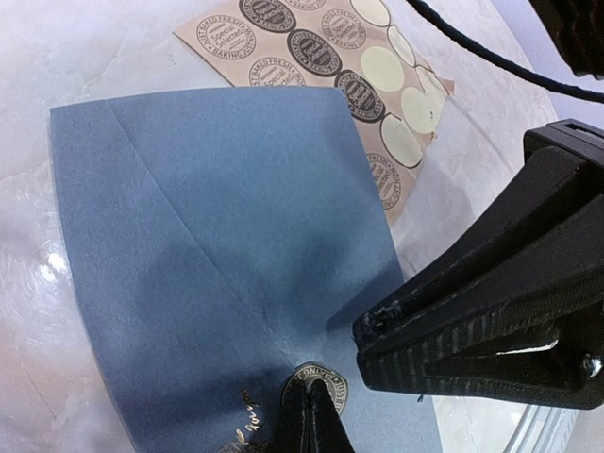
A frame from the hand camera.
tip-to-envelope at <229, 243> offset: Left 23 mm / up 40 mm / forward 23 mm
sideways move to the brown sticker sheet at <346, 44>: Right 20 mm
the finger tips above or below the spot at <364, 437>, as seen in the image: Above
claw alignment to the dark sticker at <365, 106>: Right 27 mm / up 74 mm
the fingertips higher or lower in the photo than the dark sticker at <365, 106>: Lower
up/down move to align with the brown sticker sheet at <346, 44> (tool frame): Up 103 mm
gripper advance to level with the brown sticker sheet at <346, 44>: 105 mm
